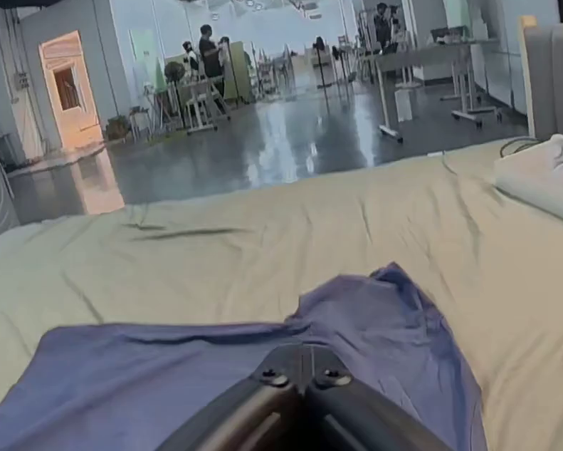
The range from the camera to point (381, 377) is 0.45 m.
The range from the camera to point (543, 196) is 0.69 m.
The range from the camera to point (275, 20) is 6.75 m.
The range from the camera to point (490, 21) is 3.31 m.
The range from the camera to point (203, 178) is 3.52 m.
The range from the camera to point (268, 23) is 6.78 m.
